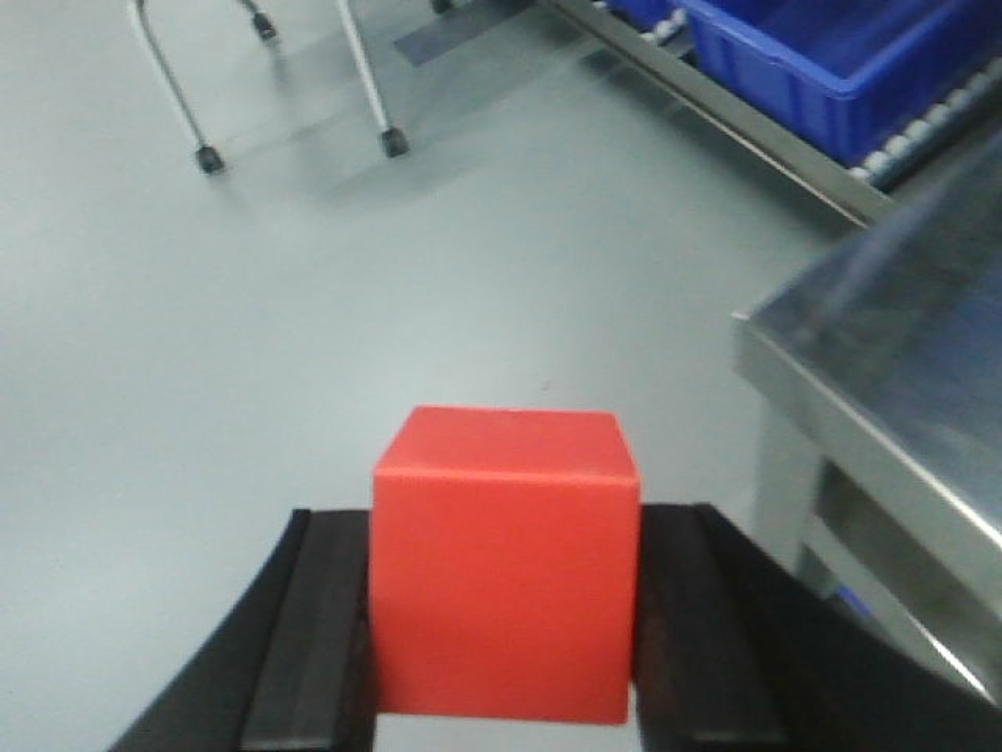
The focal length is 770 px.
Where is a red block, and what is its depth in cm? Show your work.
Pixel: (506, 509)
Edges: (371, 556), (635, 569)
Apparent span = sqrt((635 - 371)^2 + (569 - 556)^2) = 264 px
True span: about 3.6 cm
Depth = focal length * true span / apparent span = 770 * 3.6 / 264 = 10.5 cm
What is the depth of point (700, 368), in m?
1.14
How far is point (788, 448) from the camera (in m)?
0.38
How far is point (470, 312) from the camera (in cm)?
126.5
